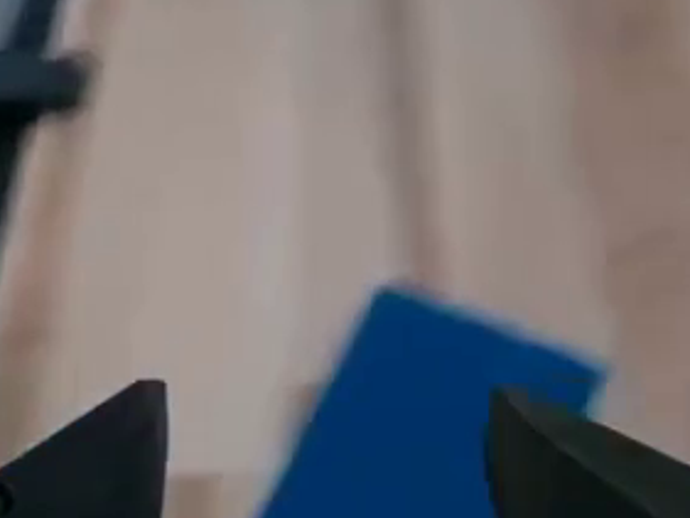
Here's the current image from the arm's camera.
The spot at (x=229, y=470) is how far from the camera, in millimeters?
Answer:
208 mm
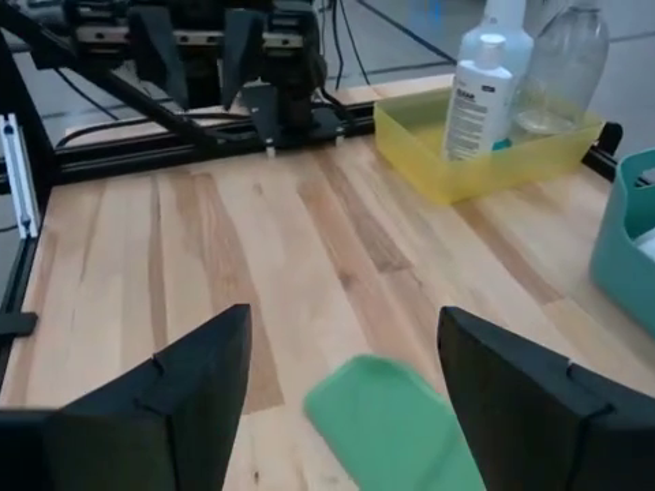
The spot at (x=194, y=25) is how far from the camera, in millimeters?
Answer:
328 mm
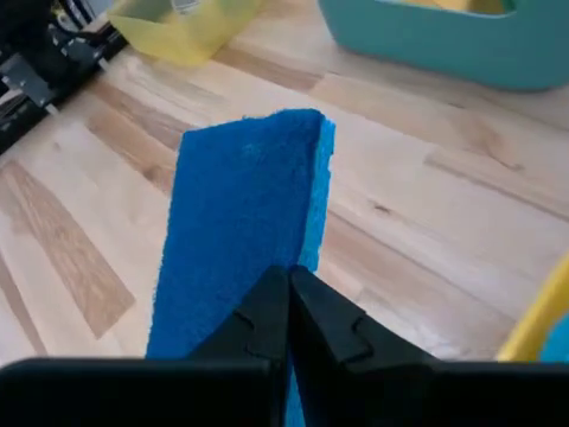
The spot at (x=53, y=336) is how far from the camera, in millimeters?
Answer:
335 mm
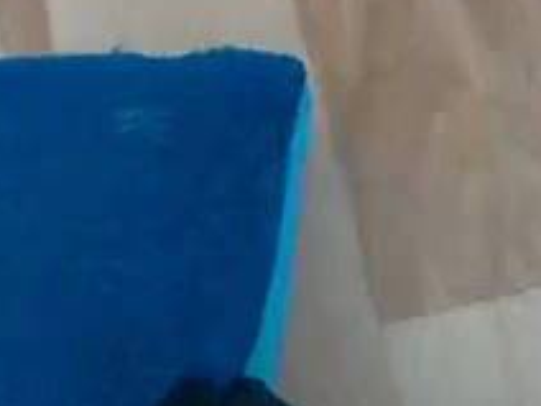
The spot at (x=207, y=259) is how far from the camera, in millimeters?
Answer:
118 mm
